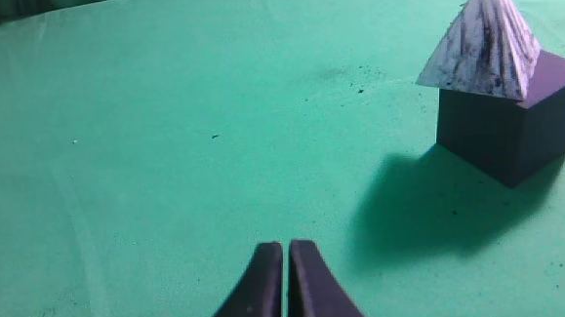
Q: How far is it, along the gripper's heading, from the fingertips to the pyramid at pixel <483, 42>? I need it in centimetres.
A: Roughly 18.4 centimetres.
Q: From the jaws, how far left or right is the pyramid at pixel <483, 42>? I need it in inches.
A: 4.5 inches right.
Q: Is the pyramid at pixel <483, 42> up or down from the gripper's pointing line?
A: Up.
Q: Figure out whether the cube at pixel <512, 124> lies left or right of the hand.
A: Right.
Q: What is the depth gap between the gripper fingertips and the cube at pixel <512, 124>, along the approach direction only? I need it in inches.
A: Roughly 6.4 inches.
